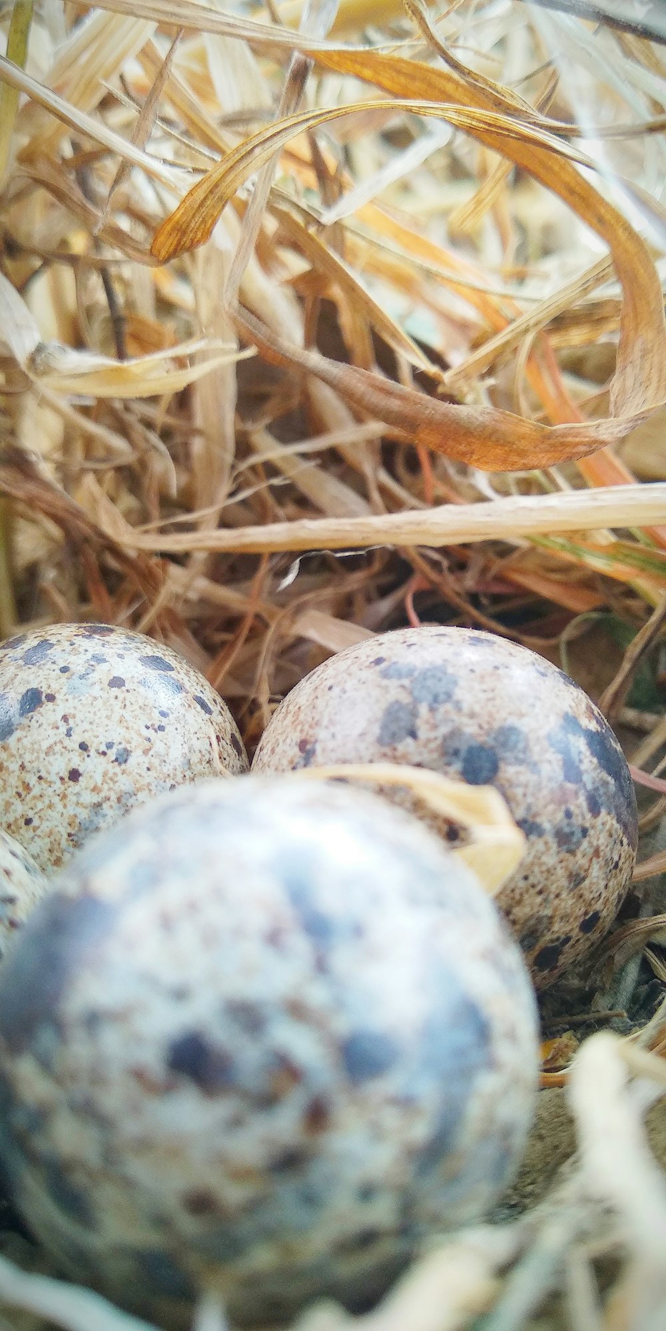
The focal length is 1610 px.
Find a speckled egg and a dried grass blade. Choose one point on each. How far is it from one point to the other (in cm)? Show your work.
Speckled egg: at (482, 747), depth ≈ 11.4 cm
Dried grass blade: at (274, 137), depth ≈ 12.5 cm
Gap across the image ≈ 4.9 cm
Depth gap = 12.5 - 11.4 = 1.1 cm
Distance = √(gap across the image² + depth gap²) = √(4.9² + 1.1²) = 5.0 cm
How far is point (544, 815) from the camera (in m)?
0.114
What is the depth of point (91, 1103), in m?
0.091
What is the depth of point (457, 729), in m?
0.115
